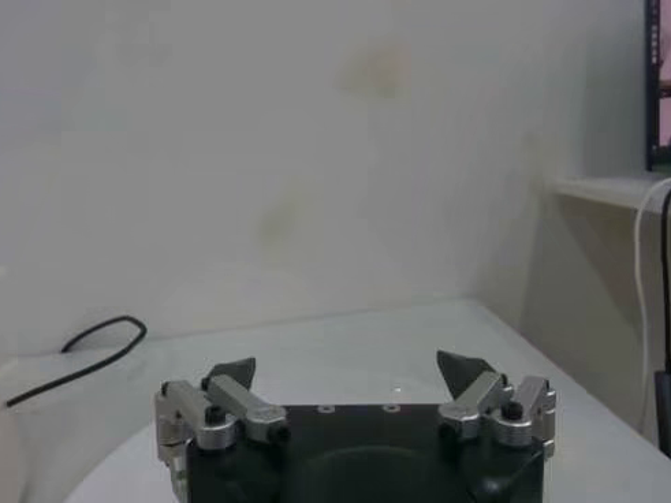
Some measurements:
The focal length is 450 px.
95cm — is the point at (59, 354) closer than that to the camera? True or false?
True
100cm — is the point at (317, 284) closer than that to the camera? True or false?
True
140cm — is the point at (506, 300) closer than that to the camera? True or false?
True
